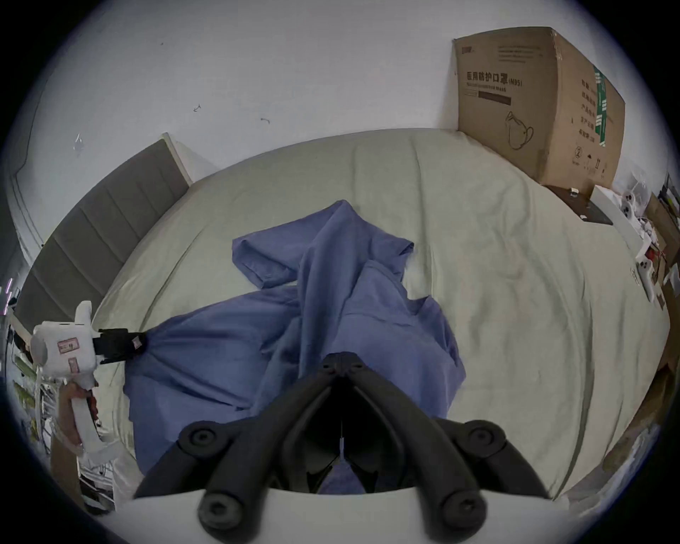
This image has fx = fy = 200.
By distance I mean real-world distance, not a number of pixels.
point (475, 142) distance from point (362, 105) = 0.508 metres
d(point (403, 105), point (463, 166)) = 0.556 metres
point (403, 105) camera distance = 0.678 metres
